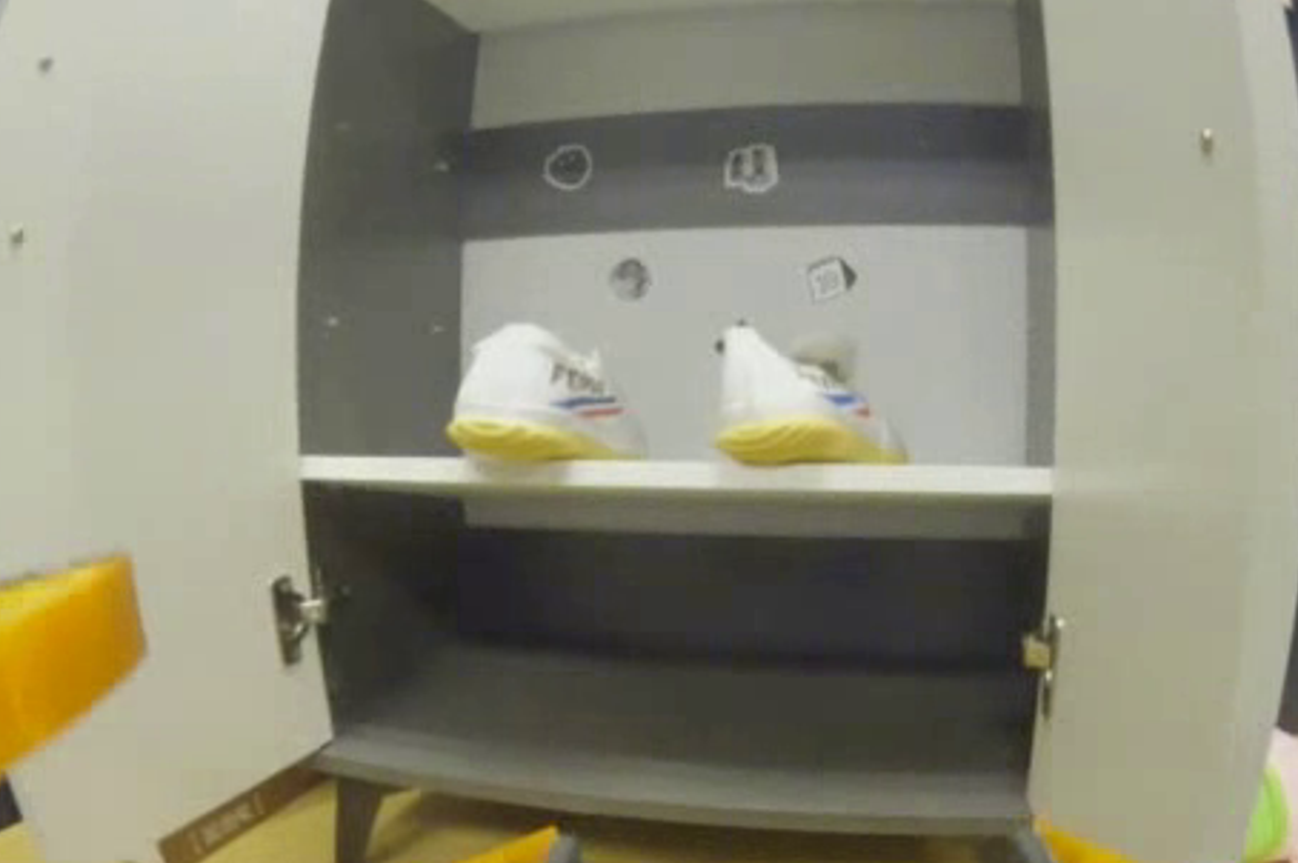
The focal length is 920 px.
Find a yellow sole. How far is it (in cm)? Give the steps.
Position in the image: (810, 438)
Edges: (716, 441), (867, 441)
Apparent span = 867 - 716 = 151 px
Physical span ≈ 8.0 cm
Distance from the camera = focal length * physical span / apparent span = 920 * 8.0 / 151 = 48.7 cm
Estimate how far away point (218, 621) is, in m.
0.447
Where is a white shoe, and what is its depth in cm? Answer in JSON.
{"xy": [541, 410], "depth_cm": 47.7}
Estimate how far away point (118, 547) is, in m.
0.374
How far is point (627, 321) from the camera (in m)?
0.766
